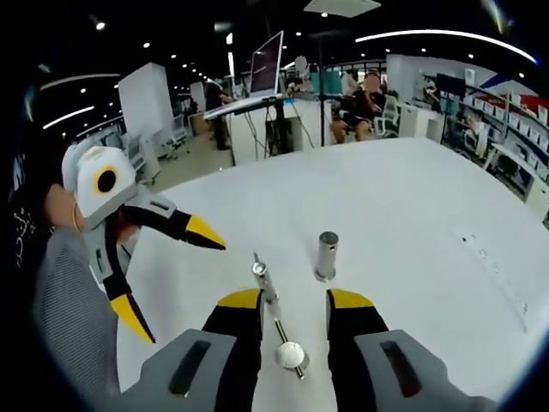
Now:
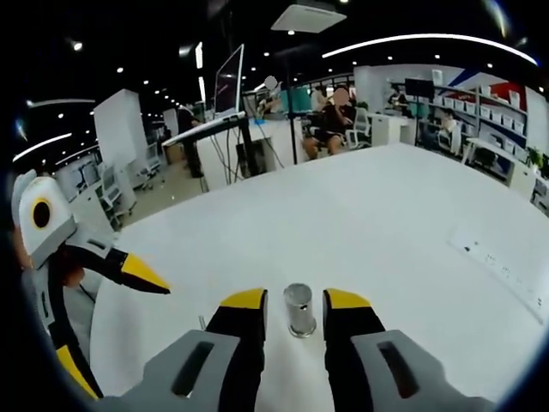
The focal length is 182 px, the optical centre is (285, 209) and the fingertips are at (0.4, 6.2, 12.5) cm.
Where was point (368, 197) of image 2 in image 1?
[386, 183]
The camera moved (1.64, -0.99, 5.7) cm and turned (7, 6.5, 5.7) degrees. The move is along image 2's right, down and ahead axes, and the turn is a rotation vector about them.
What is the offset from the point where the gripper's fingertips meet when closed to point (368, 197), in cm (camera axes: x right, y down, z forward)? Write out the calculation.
Match in image 1: (386, 183)
Lens distortion: too large to triangulate
Depth ≈ 32.8 cm
Right of the camera ≈ 16.0 cm
Down from the camera ≈ -2.3 cm
From the fingertips = (right, down, depth) − fingertips = (16.0, -2.3, 32.8) − (0.4, 6.2, 12.5) = (15.6, -8.5, 20.3) cm
Is that point where the fingertips would close? no
